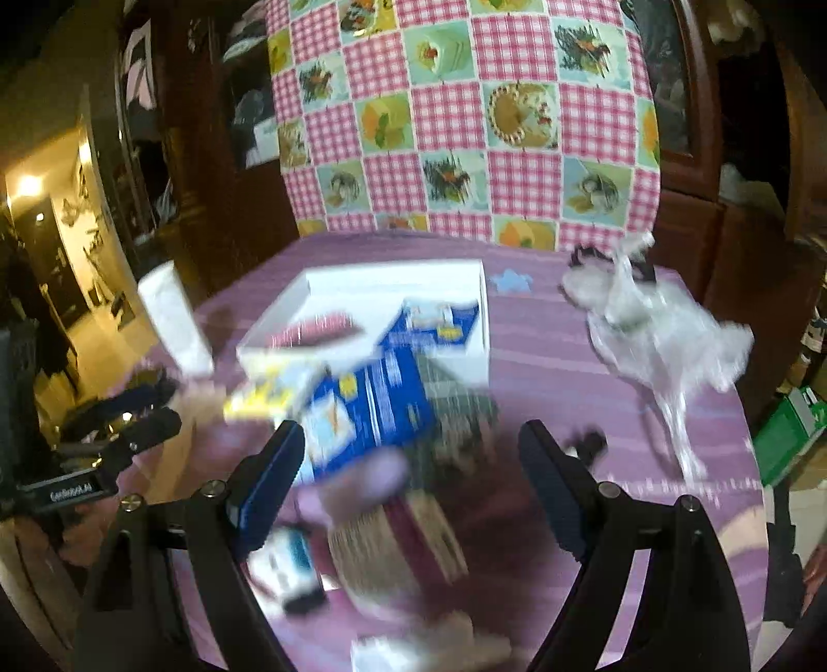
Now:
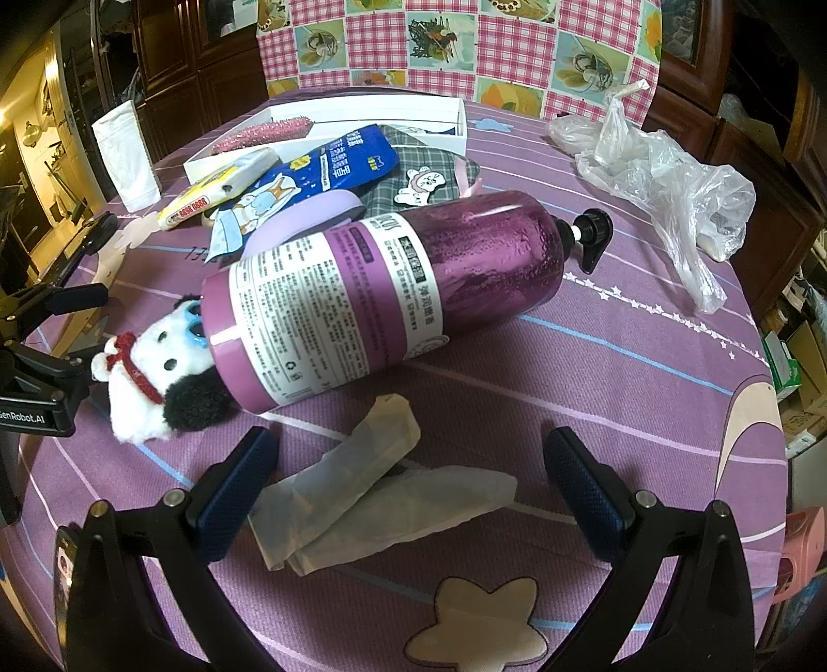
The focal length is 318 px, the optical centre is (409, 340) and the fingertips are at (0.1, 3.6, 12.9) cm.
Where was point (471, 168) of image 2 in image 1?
[491, 409]
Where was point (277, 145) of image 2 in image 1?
[324, 353]
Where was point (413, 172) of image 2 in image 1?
[445, 420]
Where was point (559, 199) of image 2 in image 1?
[573, 386]
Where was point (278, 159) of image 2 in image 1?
[326, 368]
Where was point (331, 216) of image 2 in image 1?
[390, 492]
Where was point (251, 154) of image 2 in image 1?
[304, 368]
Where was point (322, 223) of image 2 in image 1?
[384, 500]
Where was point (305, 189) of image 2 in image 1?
[360, 434]
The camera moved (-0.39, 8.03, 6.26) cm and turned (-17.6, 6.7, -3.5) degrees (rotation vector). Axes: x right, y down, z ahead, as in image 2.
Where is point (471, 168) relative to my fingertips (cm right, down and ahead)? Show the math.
In image 1: (491, 409)
Lens distortion: too large to triangulate
Depth by eye ~ 15.4 cm
Right of the camera ~ 3.4 cm
Down from the camera ~ -9.4 cm
From the fingertips = (right, down, depth) - fingertips = (3.4, -9.4, 15.4) - (0.1, 3.6, 12.9) = (3.3, -13.0, 2.5) cm
If I closed now, would that point be between the fingertips? no
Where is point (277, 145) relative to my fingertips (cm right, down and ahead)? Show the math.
In image 1: (324, 353)
Lens distortion: too large to triangulate
Depth by eye ~ 20.7 cm
Right of the camera ~ -10.8 cm
Down from the camera ~ -15.9 cm
From the fingertips = (right, down, depth) - fingertips = (-10.8, -15.9, 20.7) - (0.1, 3.6, 12.9) = (-10.9, -19.5, 7.8) cm
If I closed now, would that point be between the fingertips? no
